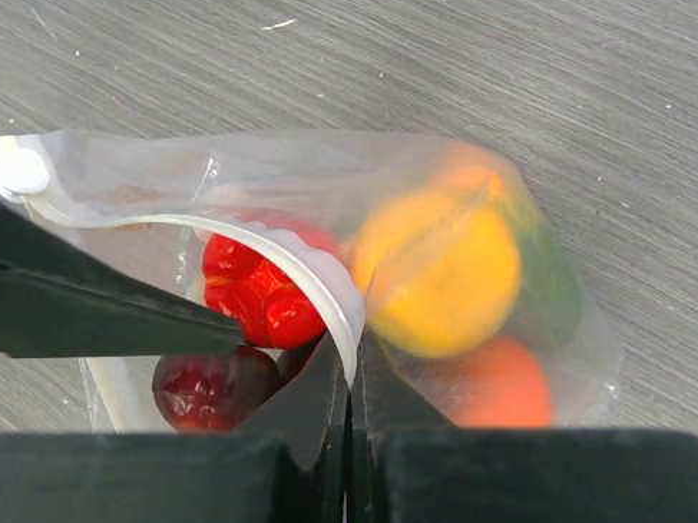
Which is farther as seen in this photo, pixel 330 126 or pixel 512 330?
pixel 330 126

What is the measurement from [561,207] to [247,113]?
216mm

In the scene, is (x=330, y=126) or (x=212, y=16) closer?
(x=330, y=126)

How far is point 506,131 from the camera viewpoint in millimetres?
349

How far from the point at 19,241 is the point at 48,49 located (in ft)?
1.224

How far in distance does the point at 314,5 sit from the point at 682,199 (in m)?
0.266

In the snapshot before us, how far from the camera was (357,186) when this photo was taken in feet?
1.175

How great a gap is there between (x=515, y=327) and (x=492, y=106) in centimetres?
13.8

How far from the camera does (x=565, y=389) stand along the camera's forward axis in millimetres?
321

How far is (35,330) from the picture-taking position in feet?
0.504

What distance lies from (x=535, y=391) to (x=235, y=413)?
0.179m

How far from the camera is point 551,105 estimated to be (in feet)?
1.130

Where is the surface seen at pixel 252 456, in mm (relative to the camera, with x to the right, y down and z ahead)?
(-6, 13, 38)

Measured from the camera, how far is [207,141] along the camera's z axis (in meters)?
0.393

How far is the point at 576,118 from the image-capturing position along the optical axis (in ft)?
1.115

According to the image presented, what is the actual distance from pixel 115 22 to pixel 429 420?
17.10 inches

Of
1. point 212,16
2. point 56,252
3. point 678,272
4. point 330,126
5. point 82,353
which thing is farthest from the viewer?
point 212,16

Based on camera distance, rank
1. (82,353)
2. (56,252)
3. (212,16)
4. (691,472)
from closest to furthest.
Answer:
(691,472) → (56,252) → (82,353) → (212,16)

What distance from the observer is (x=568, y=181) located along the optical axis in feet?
1.107

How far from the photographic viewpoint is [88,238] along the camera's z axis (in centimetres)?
39.0

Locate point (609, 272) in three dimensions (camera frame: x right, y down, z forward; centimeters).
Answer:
(15.3, 0.7, 32.7)

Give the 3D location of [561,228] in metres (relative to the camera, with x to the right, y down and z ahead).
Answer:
(0.127, -0.020, 0.335)

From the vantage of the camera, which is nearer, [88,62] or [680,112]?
[680,112]
